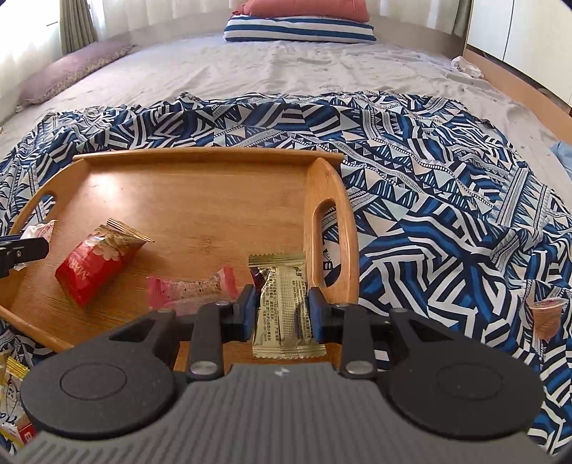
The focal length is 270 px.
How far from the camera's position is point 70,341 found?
152 mm

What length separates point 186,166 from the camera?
29.3 cm

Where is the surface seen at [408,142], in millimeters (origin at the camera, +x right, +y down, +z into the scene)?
(184, -126, 348)

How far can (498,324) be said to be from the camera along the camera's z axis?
16.1 centimetres

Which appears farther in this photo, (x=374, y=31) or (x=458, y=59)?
(x=374, y=31)

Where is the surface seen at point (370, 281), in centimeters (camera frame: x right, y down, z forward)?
(6.7, 4.1, 19.5)

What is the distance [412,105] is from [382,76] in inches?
7.28

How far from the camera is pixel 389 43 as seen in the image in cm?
99.8

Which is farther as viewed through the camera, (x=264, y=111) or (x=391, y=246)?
(x=264, y=111)

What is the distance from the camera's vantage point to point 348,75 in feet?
1.873

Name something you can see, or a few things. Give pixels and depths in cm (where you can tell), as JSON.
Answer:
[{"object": "small brownish jelly cup", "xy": [546, 316]}, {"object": "gold foil packet", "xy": [282, 303], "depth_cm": 13.6}]

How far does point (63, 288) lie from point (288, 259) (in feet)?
0.636

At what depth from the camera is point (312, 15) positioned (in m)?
0.858

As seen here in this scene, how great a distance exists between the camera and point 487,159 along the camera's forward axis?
1.128 feet

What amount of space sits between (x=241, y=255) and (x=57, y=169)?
0.368 meters

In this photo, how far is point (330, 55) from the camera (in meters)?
0.714

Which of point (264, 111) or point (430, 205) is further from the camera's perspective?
point (264, 111)

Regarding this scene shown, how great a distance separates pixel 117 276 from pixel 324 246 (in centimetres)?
18.3
